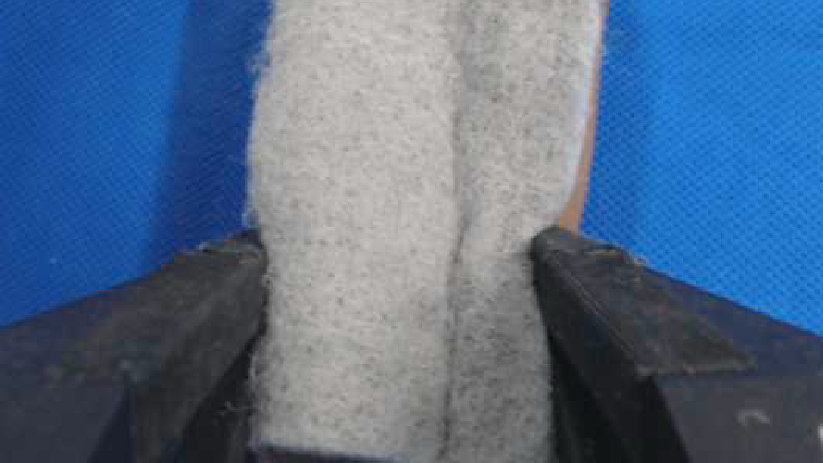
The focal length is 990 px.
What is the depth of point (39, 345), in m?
0.103
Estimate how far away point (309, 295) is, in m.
0.147
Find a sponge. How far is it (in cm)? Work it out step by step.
Pixel: (421, 98)
Edges: (253, 126), (578, 165)
Size in the image = √((578 − 253)² + (165 − 126)²) = 327 px
True size ≈ 5.0 cm
Depth = focal length × true size / size in the image = 990 × 5.0 / 327 = 15.1 cm
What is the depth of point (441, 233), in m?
0.151
